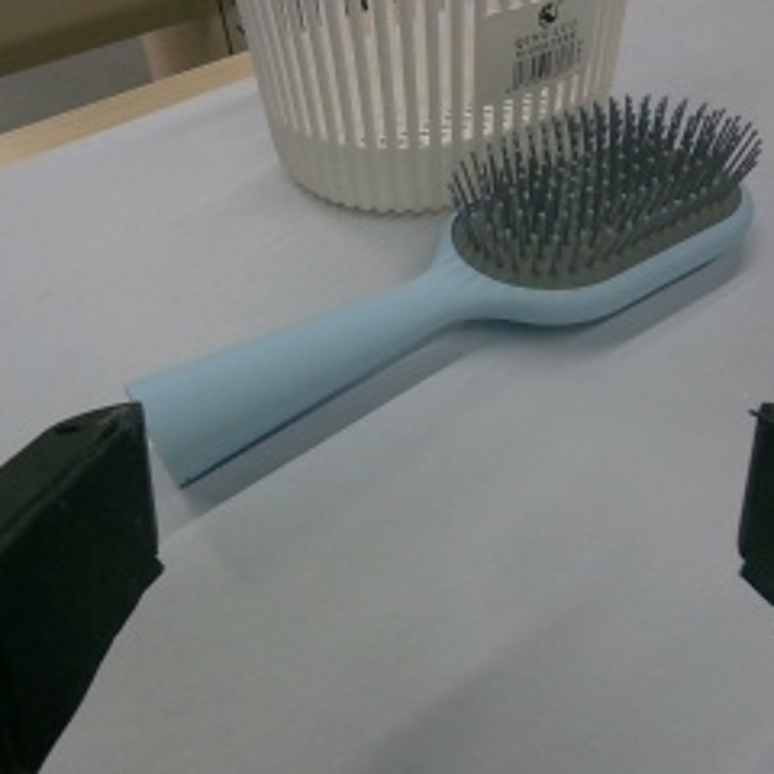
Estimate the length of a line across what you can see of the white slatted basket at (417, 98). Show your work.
Real span ~ 12.2 cm
Edge pixels: (266, 106), (578, 106)
Span in pixels = 578 - 266 = 312 px
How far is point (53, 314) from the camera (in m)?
0.255
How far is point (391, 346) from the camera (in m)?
0.218
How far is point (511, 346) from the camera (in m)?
0.227
